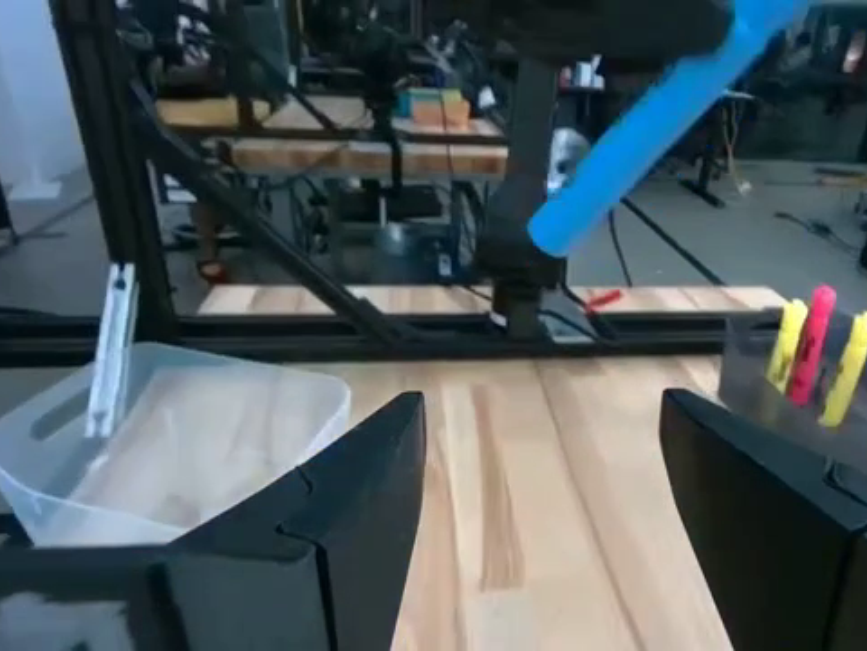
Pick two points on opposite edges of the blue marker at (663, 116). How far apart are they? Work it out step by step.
Real size ≈ 1.5 cm
Endpoints: (643, 96), (682, 134)
Apparent size = sqrt((682 - 643)^2 + (134 - 96)^2) = 54 px
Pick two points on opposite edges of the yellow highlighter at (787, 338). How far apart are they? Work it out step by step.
Real size ≈ 7.7 cm
Endpoints: (775, 384), (798, 300)
Apparent size = sqrt((798 - 775)^2 + (384 - 300)^2) = 87 px
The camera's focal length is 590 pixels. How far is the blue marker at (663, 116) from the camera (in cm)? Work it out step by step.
Depth = focal length * real size / apparent size = 590 * 1.5 / 54 = 16.4 cm
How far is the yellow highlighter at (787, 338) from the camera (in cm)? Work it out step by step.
Depth = focal length * real size / apparent size = 590 * 7.7 / 87 = 52.2 cm
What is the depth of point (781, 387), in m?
0.526
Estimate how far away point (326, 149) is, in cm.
149.2
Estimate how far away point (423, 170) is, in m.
1.536
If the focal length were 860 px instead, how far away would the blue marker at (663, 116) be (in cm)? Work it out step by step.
Depth = focal length * real size / apparent size = 860 * 1.5 / 54 = 23.9 cm
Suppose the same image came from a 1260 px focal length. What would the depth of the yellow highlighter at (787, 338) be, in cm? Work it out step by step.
Depth = focal length * real size / apparent size = 1260 * 7.7 / 87 = 111.5 cm
